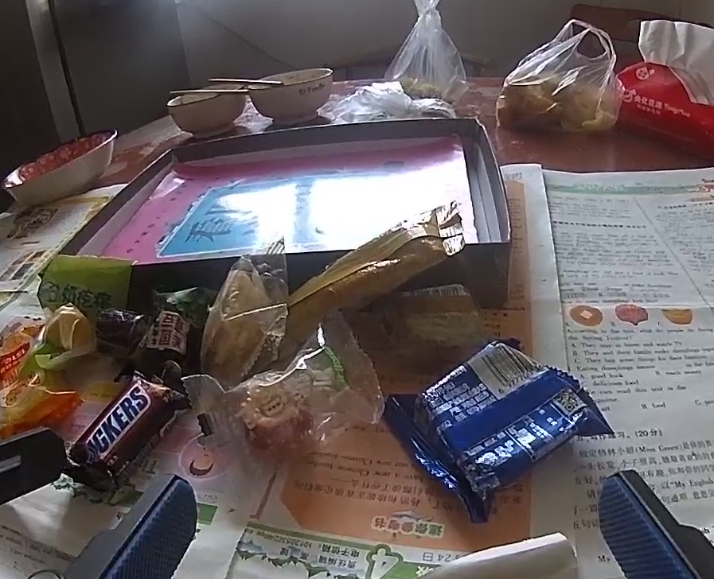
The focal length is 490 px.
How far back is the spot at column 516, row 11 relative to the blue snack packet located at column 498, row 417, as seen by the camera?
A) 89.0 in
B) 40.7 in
B) 40.7 in
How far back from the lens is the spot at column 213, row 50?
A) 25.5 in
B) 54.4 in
B) 54.4 in
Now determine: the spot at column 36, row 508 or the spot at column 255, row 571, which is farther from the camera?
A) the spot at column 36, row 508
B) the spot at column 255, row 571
A) the spot at column 36, row 508
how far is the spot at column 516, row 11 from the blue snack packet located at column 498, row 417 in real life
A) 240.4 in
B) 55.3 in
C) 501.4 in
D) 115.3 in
B) 55.3 in
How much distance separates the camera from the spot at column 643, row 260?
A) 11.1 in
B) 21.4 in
A) 11.1 in
